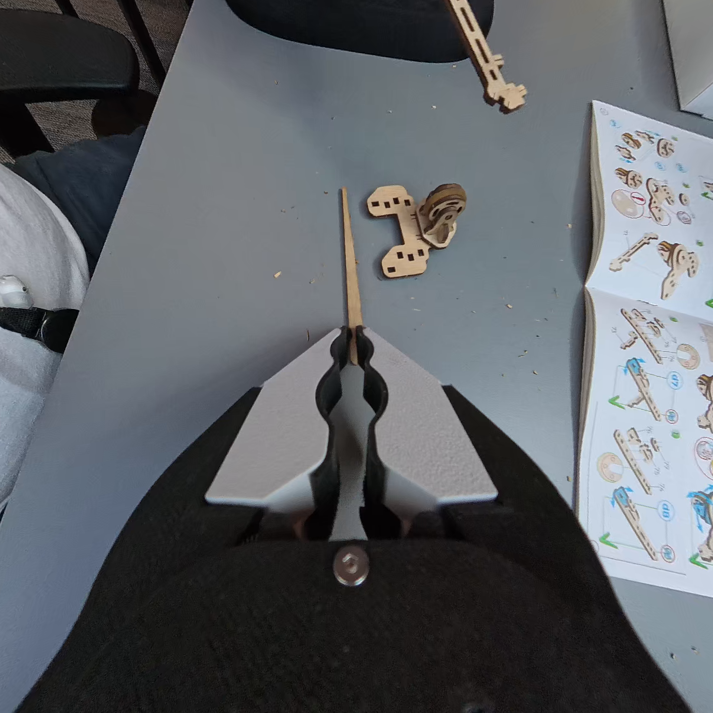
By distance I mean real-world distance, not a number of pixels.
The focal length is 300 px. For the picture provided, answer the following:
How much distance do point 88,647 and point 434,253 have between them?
187 mm

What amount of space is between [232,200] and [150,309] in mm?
73

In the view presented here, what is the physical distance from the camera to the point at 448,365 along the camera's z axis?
161 millimetres

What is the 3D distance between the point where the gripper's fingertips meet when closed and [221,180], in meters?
0.114

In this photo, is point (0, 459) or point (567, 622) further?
point (0, 459)

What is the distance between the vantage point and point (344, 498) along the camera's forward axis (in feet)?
0.459

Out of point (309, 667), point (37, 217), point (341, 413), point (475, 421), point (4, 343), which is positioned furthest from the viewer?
point (37, 217)

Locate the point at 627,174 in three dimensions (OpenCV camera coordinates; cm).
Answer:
(17.8, -12.0, 19.6)

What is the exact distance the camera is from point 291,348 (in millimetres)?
152

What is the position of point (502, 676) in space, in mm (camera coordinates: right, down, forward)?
(19, 42, 39)

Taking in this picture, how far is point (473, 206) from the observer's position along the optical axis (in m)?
0.185

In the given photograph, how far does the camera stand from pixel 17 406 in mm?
187

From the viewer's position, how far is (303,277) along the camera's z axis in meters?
0.161

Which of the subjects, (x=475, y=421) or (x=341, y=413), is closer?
(x=475, y=421)

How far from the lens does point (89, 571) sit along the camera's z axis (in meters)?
0.122

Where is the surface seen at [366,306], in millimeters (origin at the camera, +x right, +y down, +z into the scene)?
(6, -27, 162)

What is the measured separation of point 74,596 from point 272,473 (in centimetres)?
12.6

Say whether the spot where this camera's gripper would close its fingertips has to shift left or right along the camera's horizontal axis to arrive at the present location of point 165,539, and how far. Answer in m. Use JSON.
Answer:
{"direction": "left", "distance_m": 0.035}

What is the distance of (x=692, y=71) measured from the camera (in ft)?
0.725

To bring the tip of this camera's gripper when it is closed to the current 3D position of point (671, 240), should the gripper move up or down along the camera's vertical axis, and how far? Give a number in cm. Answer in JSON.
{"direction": "up", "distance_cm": 5.8}

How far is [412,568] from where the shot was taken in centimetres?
5.0

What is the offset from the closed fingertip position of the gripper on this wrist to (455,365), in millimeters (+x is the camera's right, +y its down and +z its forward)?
(55, 18, 8)

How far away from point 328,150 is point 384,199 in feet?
0.161

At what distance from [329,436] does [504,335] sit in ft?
0.431

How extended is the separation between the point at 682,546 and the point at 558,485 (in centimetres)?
6.9

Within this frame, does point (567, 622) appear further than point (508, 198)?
No

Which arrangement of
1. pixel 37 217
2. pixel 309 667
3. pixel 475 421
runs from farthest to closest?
pixel 37 217 > pixel 475 421 > pixel 309 667
